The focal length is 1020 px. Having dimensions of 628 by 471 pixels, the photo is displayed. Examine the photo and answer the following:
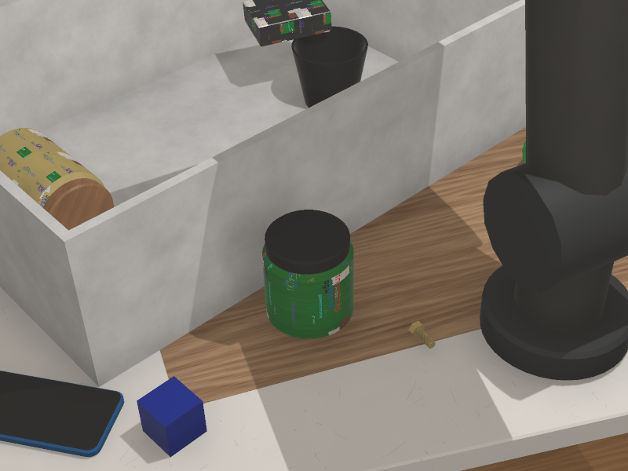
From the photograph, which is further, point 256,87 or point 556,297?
point 256,87

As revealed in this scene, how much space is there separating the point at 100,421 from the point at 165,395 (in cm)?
6.7

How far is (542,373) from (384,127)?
11.37 inches

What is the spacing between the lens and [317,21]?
1.211 m

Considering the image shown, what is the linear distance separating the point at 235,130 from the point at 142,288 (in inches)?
14.53

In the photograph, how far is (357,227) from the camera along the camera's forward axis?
1.063 metres

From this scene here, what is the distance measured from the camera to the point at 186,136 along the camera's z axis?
3.936ft

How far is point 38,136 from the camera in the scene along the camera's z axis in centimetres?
106.7

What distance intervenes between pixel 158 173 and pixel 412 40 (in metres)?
0.372

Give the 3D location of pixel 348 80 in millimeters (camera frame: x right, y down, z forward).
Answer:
(41, -182, 1196)

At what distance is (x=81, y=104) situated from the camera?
1.236m

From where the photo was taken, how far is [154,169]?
1.151 m

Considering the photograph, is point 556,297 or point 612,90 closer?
point 612,90

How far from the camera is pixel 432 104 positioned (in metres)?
1.051

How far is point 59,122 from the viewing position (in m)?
1.227

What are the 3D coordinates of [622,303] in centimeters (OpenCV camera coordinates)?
(28.0, 6.2, 92.2)

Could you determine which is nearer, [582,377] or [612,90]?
[612,90]
